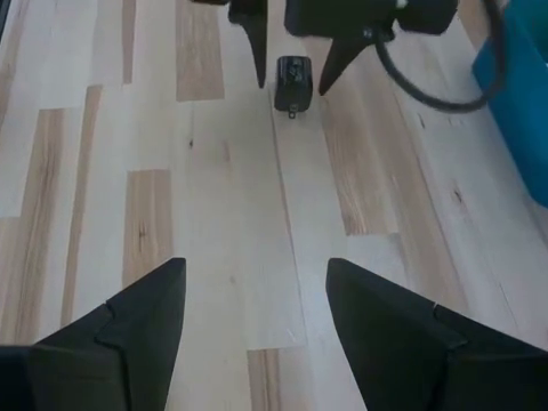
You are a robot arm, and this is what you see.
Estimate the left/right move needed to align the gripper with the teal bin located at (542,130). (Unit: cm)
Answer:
right by 24.2 centimetres
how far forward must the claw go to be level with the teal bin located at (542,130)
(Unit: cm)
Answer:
19.7 centimetres
